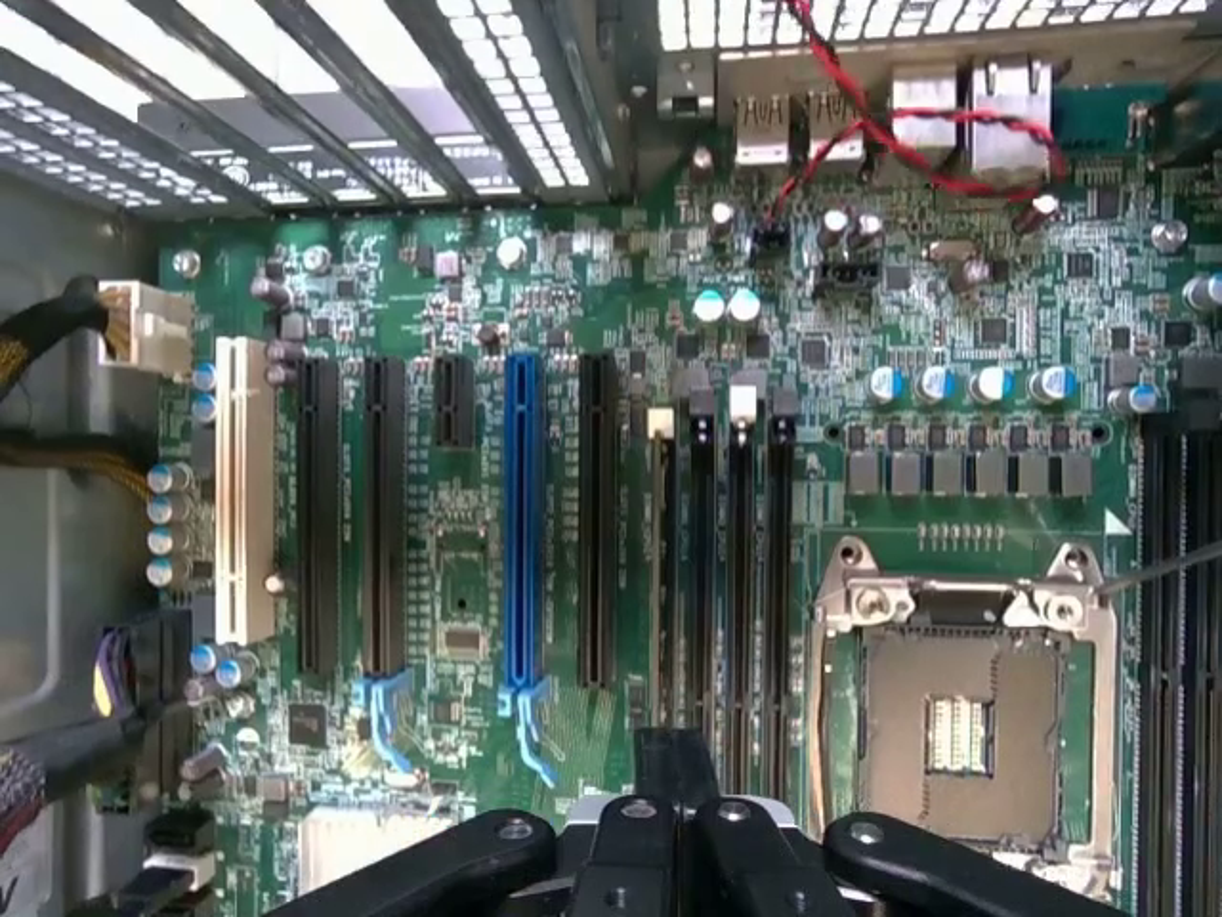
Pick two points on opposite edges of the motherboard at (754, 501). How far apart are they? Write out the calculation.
Physical size: about 26.9 cm
Opposite edges: (156, 508), (1138, 497)
Apparent size = sqrt((1138 - 156)^2 + (508 - 497)^2) = 982 px
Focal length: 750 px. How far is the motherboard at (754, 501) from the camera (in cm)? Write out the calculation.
Distance from the camera = focal length * physical size / apparent size = 750 * 26.9 / 982 = 20.5 cm
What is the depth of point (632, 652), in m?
0.209
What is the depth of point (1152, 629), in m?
0.186
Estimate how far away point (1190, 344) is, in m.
0.188
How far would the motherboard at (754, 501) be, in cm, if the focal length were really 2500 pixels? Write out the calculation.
Distance from the camera = focal length * physical size / apparent size = 2500 * 26.9 / 982 = 68.5 cm
